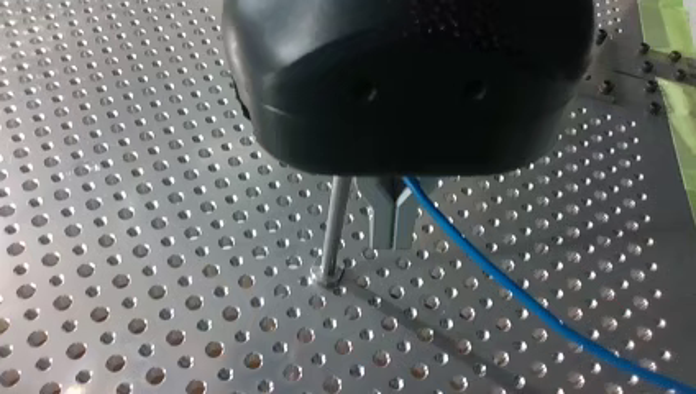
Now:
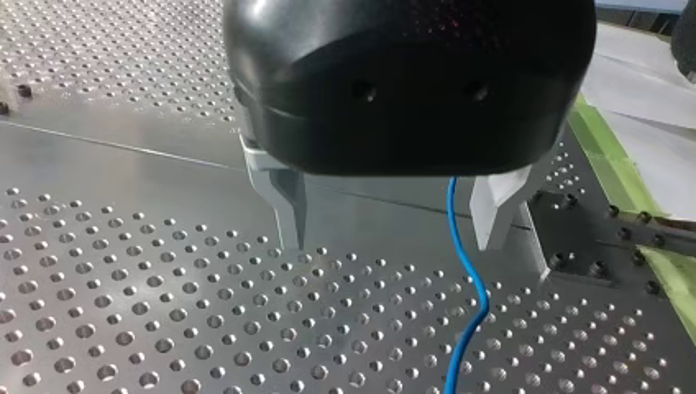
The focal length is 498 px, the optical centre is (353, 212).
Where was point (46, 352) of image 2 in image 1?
[164, 89]
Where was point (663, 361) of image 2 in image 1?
[640, 157]
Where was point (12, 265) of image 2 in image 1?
[139, 37]
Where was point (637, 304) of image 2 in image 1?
[634, 117]
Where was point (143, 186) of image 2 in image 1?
out of view
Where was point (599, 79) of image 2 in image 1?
out of view
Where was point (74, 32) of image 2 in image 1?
out of view
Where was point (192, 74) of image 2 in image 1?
out of view
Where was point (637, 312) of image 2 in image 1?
[632, 123]
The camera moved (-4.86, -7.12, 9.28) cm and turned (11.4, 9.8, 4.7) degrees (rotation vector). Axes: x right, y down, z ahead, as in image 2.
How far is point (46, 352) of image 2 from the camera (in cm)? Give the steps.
Same point in image 1: (164, 89)
Lens distortion: small
Without the rotation = (164, 89) rotated by (-11.4, -9.8, -4.7) degrees = (59, 205)
Disparity in y = 205 − 352 = -147 px
Pixels from centre = 205 − 212 = -7 px
Depth = (focal length × move down − pixels from centre × move ahead) ÷ disparity = (498 × (-7.12) − (-7) × 9.28) ÷ (-147) = (-3545.76 − (-64.96)) ÷ (-147) = -3480.8 ÷ (-147) = 23.7 cm
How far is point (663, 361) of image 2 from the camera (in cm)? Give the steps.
Same point in image 1: (640, 157)
Lens distortion: small
Without the rotation = (640, 157) rotated by (-11.4, -9.8, -4.7) degrees = (533, 239)
Disparity in x = 533 − 663 = -130 px
Pixels from centre = 533 − 353 = 180 px
Depth = (focal length × move right − pixels from centre × move ahead) ÷ disparity = (498 × (-4.86) − 180 × 9.28) ÷ (-130) = (-2420.28 − 1670.4) ÷ (-130) = -4090.68 ÷ (-130) = 31.5 cm
